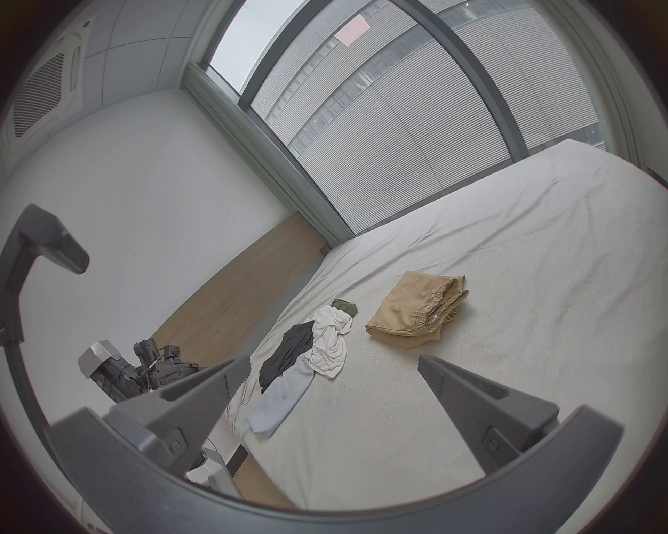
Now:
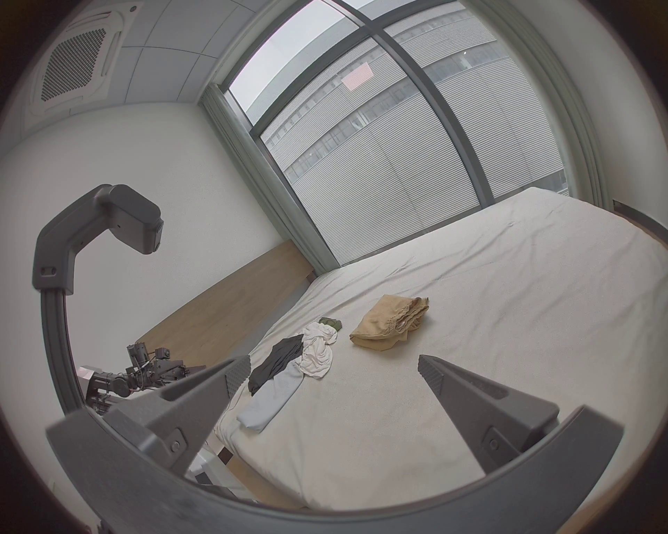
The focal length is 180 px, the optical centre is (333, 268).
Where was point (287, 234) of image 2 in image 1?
[294, 206]
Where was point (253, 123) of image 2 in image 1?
[240, 93]
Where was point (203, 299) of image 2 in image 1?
[208, 290]
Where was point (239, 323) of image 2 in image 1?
[249, 310]
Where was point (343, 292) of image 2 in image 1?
[359, 267]
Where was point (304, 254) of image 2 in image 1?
[314, 226]
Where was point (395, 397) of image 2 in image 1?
[421, 418]
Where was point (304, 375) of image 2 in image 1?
[314, 373]
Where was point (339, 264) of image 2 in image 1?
[354, 233]
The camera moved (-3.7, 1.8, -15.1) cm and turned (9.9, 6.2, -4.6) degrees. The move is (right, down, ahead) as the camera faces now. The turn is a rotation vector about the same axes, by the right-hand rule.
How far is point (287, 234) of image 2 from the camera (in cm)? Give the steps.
Match in image 1: (294, 206)
Lens distortion: small
With the camera's turn undone = (294, 206) rotated by (-9.9, -6.2, 4.6) degrees = (279, 234)
Disparity in x = 279 - 287 = -8 px, too small to triangulate
Depth by eye ~ 168.9 cm
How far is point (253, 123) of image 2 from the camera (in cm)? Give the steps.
Match in image 1: (240, 93)
Lens distortion: too large to triangulate
Depth by eye ~ 146.3 cm
